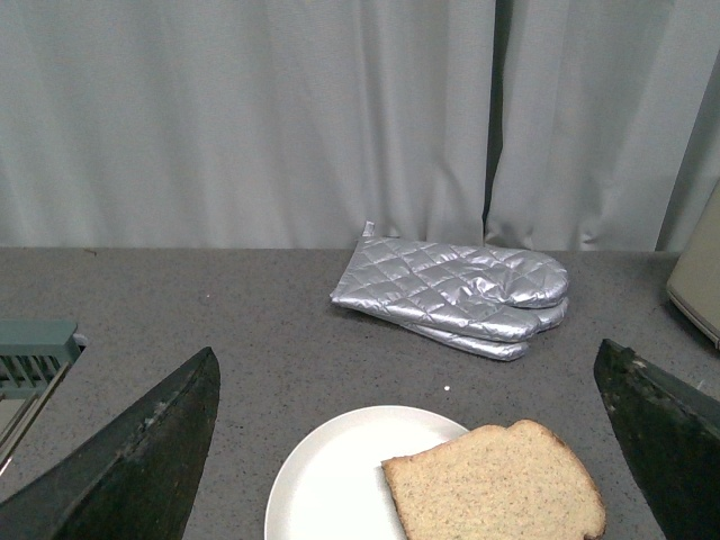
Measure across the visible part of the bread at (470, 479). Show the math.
Real span ≈ 14.6 cm
Opposite edges: (386, 479), (591, 479)
Span in pixels = 591 - 386 = 205 px
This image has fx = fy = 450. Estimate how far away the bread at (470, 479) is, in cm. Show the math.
Distance = focal length × real span / span in pixels = 450 × 14.6 / 205 = 32.0 cm
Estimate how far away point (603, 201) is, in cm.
61.7
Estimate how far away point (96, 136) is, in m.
0.55
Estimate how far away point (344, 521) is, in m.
0.33
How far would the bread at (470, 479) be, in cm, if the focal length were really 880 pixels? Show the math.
Distance = focal length × real span / span in pixels = 880 × 14.6 / 205 = 62.7 cm
